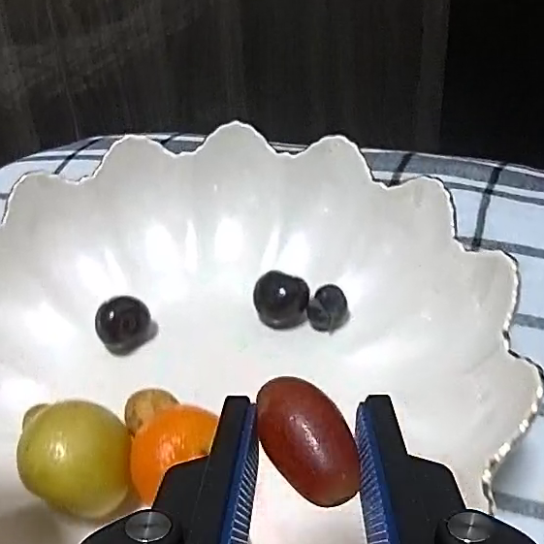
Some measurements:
(1) Scanning the photo from the right edge inward, does the green-yellow fruit seen at 73,453 show up earlier than the red oval fruit seen at 304,434? Answer in JSON.
Solution: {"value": "no"}
(2) Which side of the red oval fruit seen at 304,434 needs a block so the green-yellow fruit seen at 73,453 can't slide sideways into it, right or left, from the camera's view? Answer in JSON.
Solution: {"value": "left"}
(3) If a depth image from this camera shows near things brighter, would the green-yellow fruit seen at 73,453 appear darker than the red oval fruit seen at 304,434? Answer in JSON.
Solution: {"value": "yes"}
